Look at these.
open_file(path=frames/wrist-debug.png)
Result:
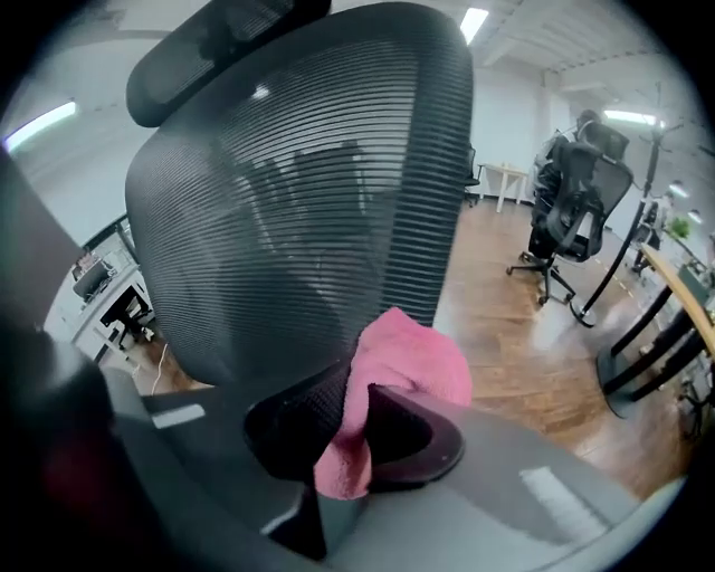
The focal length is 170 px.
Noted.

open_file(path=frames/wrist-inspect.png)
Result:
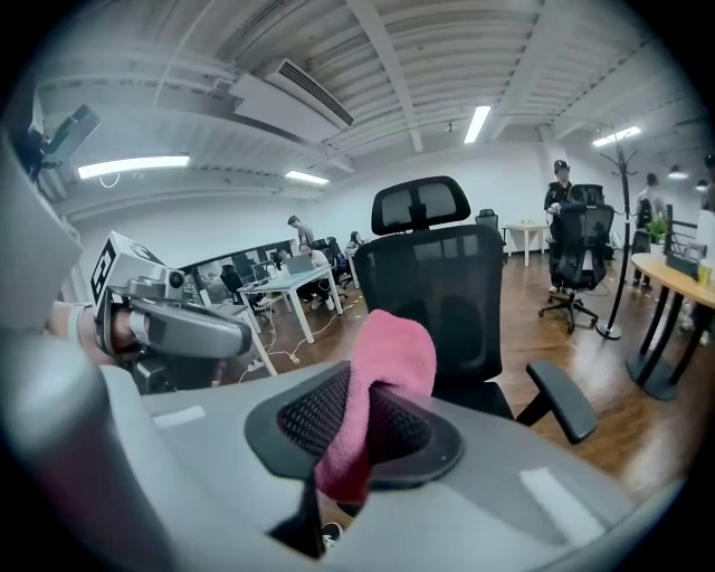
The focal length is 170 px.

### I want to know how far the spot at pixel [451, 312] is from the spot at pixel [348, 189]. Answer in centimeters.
447.4 centimetres

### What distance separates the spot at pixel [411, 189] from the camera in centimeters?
52.1 centimetres

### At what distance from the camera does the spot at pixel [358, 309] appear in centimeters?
253.2 centimetres

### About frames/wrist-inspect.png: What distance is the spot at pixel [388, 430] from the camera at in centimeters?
7.2 centimetres

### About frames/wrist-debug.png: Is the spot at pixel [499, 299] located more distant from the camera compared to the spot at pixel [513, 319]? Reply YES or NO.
YES

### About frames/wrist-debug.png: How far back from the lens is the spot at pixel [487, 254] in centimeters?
142.5 centimetres

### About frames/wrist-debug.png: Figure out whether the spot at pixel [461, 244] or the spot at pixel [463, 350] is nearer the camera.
the spot at pixel [463, 350]

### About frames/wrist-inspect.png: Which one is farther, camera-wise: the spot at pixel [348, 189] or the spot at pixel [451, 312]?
the spot at pixel [348, 189]

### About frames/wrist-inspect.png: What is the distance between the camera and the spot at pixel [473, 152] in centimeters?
266.0 centimetres

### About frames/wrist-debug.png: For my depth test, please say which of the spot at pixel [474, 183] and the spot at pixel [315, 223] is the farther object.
the spot at pixel [474, 183]

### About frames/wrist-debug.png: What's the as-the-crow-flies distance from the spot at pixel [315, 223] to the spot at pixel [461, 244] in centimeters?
194.1 centimetres

